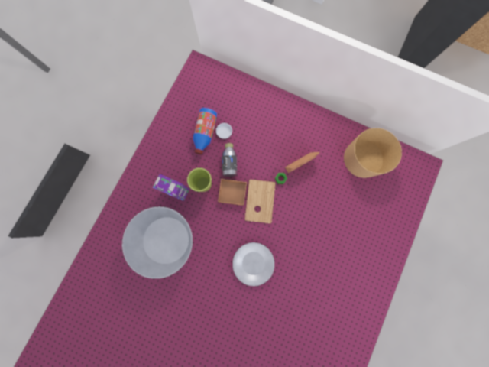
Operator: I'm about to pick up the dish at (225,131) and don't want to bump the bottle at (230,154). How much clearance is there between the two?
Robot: Approximately 29 mm.
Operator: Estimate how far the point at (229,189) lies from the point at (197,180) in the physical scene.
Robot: Approximately 124 mm.
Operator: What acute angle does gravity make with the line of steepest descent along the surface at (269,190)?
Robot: Approximately 88°.
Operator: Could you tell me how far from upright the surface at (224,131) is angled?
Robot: Approximately 89°.
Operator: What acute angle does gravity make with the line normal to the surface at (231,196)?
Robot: Approximately 0°.
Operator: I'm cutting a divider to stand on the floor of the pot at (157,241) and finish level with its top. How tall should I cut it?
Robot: Approximately 93 mm.
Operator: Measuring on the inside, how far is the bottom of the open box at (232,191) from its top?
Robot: Approximately 28 mm.
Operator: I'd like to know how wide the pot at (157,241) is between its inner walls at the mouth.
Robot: Approximately 222 mm.
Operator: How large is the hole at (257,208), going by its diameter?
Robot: Approximately 26 mm.
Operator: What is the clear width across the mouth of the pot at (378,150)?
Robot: Approximately 156 mm.
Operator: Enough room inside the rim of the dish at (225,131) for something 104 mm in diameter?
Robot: No.
